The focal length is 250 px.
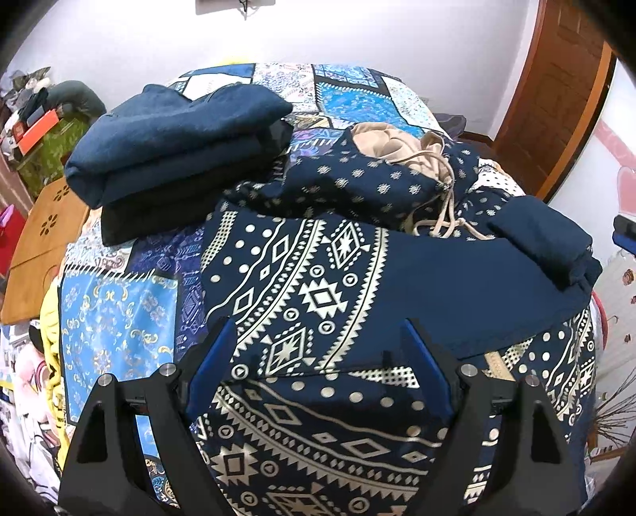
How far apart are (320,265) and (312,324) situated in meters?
0.055

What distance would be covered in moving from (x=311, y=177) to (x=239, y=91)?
130 mm

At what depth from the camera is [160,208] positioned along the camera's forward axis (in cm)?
23.2

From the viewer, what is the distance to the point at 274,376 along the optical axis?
0.497 feet

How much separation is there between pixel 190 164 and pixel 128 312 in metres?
0.168

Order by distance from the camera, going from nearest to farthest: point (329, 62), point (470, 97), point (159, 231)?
point (159, 231), point (329, 62), point (470, 97)

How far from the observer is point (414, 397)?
4.99 inches

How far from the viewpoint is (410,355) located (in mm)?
94

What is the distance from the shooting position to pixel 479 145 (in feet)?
5.282

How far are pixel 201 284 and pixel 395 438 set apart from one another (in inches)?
7.58

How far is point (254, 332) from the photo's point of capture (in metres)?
0.174

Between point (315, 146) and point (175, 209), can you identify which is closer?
point (175, 209)

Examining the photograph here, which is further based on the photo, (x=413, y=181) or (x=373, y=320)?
(x=413, y=181)

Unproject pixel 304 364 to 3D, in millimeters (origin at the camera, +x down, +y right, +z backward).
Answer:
(73, -9, -153)

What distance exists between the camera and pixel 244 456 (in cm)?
11.5

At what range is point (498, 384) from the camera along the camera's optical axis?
5.9cm

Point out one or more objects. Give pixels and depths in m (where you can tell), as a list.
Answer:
- wooden door (565, 79)
- patchwork bedspread (115, 314): 0.192 m

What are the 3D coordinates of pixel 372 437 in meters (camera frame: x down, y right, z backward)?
(0.111, 0.033, -0.116)
